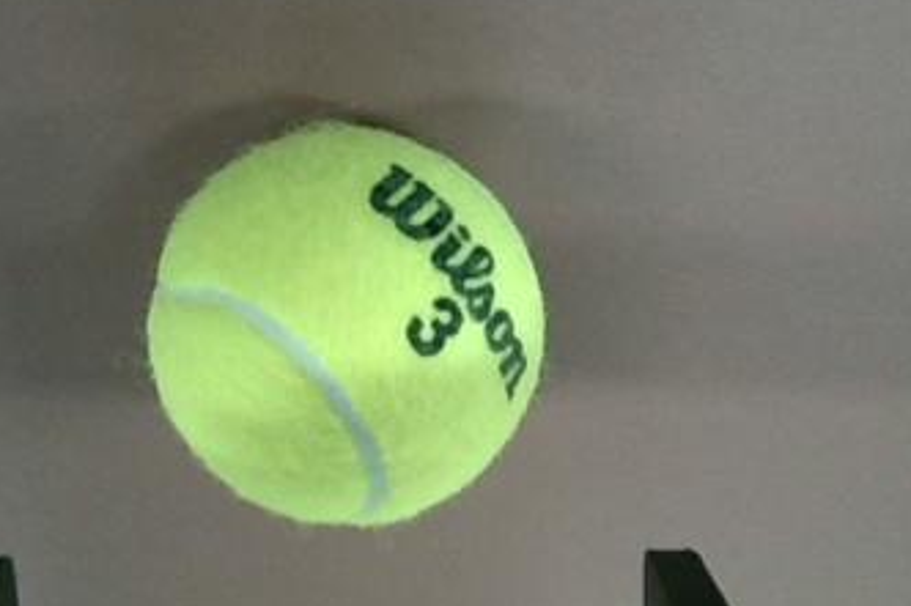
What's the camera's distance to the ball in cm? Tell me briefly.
I'd say 15.9 cm.
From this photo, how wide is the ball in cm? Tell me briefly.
About 6.6 cm across.
